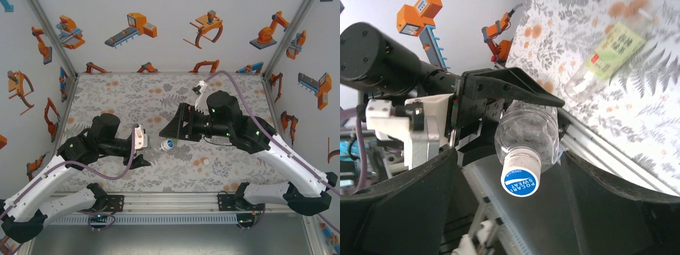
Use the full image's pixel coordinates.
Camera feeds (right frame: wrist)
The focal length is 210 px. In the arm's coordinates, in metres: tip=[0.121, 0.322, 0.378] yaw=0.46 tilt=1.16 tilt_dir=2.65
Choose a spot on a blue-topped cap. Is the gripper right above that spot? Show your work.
Blue-topped cap: at (521, 176)
Spot straight below the gripper: (675, 135)
Offset right in the picture ≈ 0.002 m
Offset up in the picture ≈ -0.018 m
Picture right, in the arm's axes = (cos(yaw), sin(yaw)) = (cos(0.46), sin(0.46)) = (0.896, 0.444)
Picture up, in the arm's axes = (-sin(yaw), cos(yaw)) = (-0.444, 0.896)
Move = offset right × picture right + offset up × picture up = 0.002 × (0.896, 0.444) + (-0.018) × (-0.444, 0.896) = (0.010, -0.015) m
Goal = tip + move = (0.121, 0.322) + (0.010, -0.015) = (0.131, 0.307) m
Distance to move = √(0.010² + (-0.015)²) = 0.018 m
Lined up (within 0.02 m)? 0.018 < 0.02, so yes
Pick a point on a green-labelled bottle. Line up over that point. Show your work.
Green-labelled bottle: at (611, 50)
Spot straight below the gripper: (675, 135)
Offset right in the picture ≈ -0.087 m
Offset up in the picture ≈ 0.158 m
Picture right, in the arm's axes = (cos(yaw), sin(yaw)) = (cos(0.46), sin(0.46)) = (0.896, 0.444)
Picture up, in the arm's axes = (-sin(yaw), cos(yaw)) = (-0.444, 0.896)
Move = offset right × picture right + offset up × picture up = -0.087 × (0.896, 0.444) + 0.158 × (-0.444, 0.896) = (-0.148, 0.103) m
Goal = tip + move = (0.121, 0.322) + (-0.148, 0.103) = (-0.027, 0.425) m
Distance to move = √((-0.148)² + 0.103²) = 0.180 m
Lined up before moving (within 0.02 m)? 0.180 ≥ 0.02, so no
